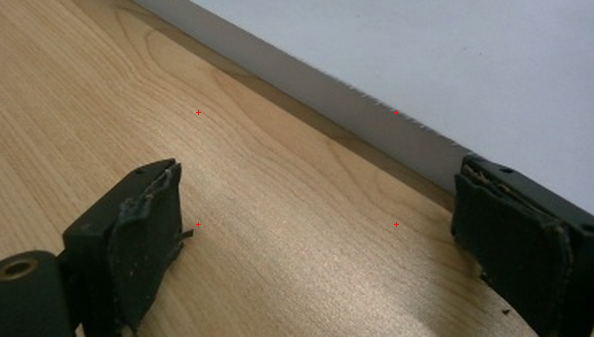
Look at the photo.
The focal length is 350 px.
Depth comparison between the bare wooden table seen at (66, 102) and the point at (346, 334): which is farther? The bare wooden table seen at (66, 102)
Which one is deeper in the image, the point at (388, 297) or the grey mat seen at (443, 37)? The grey mat seen at (443, 37)
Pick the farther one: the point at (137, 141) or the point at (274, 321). The point at (137, 141)
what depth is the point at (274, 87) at Roughly 136 millimetres
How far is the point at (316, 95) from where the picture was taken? Roughly 123 millimetres
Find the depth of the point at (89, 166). Roughly 116 millimetres
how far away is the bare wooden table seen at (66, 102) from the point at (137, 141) Roughly 38 millimetres
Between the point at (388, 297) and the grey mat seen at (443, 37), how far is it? Roughly 90 millimetres
